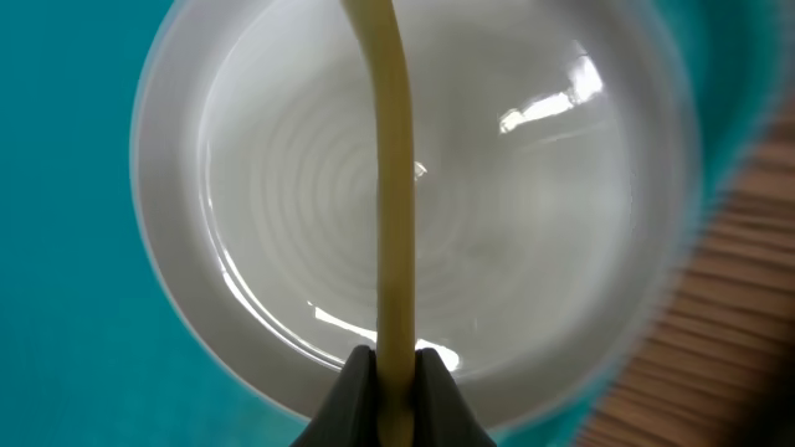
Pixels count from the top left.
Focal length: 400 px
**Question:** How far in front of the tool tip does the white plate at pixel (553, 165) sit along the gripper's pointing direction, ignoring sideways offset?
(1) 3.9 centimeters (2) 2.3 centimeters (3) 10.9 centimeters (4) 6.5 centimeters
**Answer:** (4)

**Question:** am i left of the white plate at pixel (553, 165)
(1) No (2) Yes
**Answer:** (2)

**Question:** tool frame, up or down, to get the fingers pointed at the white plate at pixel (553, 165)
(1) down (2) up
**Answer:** (2)

